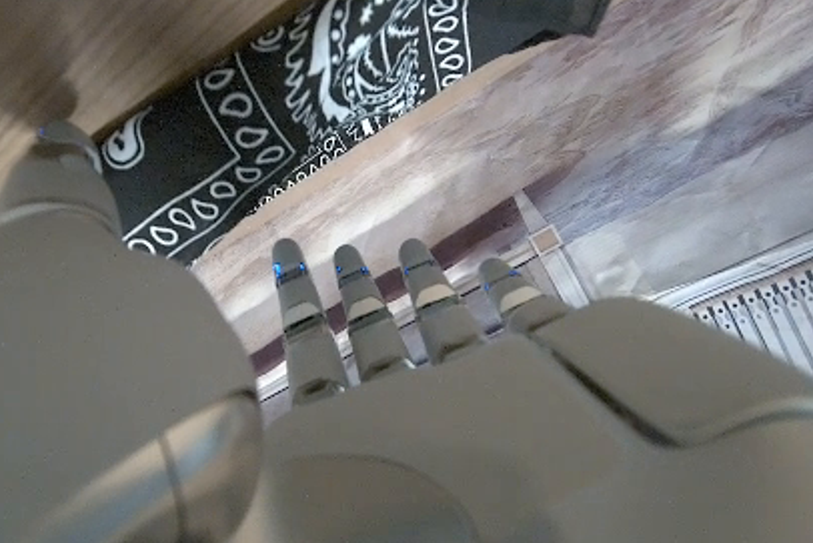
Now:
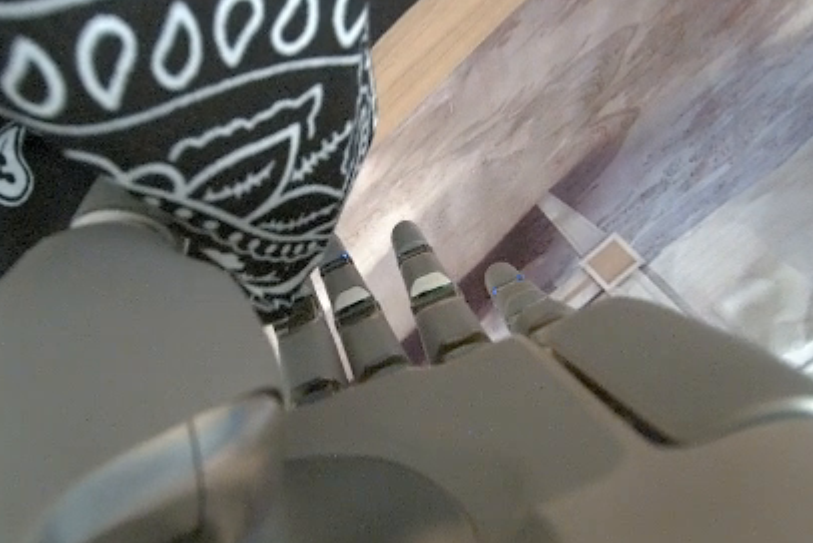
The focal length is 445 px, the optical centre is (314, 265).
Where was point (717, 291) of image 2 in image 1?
[595, 268]
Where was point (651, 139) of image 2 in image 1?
[587, 172]
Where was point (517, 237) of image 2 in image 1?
[497, 212]
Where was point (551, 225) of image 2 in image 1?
[518, 210]
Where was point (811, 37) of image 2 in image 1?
[685, 136]
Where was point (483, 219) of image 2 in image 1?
[478, 196]
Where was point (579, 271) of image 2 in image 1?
[527, 242]
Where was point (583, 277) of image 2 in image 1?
[528, 245]
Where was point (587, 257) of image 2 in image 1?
[533, 235]
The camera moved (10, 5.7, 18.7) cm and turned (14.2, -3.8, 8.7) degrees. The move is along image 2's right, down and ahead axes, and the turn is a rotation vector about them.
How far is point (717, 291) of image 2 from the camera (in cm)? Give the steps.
In image 1: (595, 268)
Lens distortion: small
With the camera's turn undone = (595, 268) rotated by (-14.2, 3.8, -8.7) degrees = (650, 334)
Shift in x = 650 − 717 = -67 px
Pixels from centre = 650 − 314 = 336 px
Depth = (focal length × move right − pixels from centre × move ahead) ÷ shift = (445 × 10 − 336 × 18.7) ÷ (-67) = (4450 − 6283.2) ÷ (-67) = -1833.2 ÷ (-67) = 27.4 cm
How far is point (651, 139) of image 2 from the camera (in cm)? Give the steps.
In image 1: (587, 172)
Lens distortion: small, but non-square pixels can throw off triangulation
Estimated depth ≈ 29.4 cm
